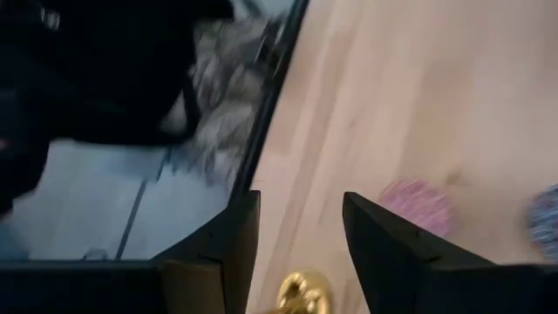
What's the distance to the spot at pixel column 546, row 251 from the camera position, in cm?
21.6 cm.
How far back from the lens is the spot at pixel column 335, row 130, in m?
It's roughly 0.349 m from the lens.
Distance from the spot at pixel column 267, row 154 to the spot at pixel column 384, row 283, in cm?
roughly 33.1 cm
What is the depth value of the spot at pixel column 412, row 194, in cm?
24.4 cm.
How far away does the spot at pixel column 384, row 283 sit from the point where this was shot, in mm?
74 mm.
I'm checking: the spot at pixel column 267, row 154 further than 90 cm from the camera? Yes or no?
No
